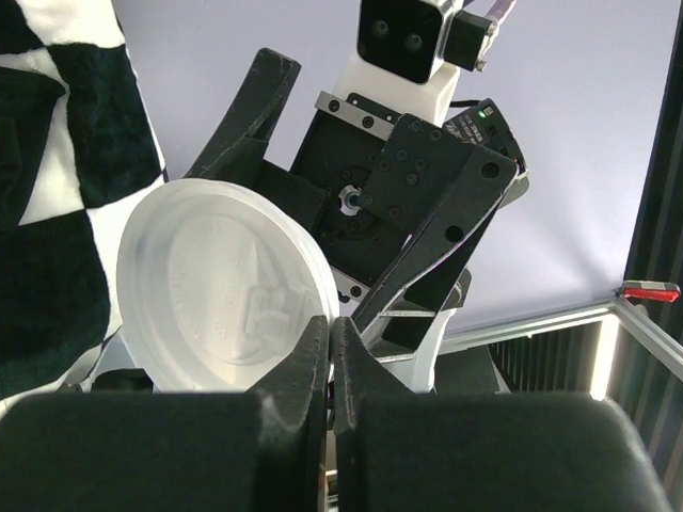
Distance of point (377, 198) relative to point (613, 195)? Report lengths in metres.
About 0.779 m

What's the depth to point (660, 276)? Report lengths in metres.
About 2.276 m

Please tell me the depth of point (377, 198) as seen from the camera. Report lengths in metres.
About 0.224 m

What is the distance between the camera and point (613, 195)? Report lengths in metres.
About 0.833 m

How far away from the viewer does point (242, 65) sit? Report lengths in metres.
About 0.647 m

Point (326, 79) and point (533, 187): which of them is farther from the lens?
Point (533, 187)

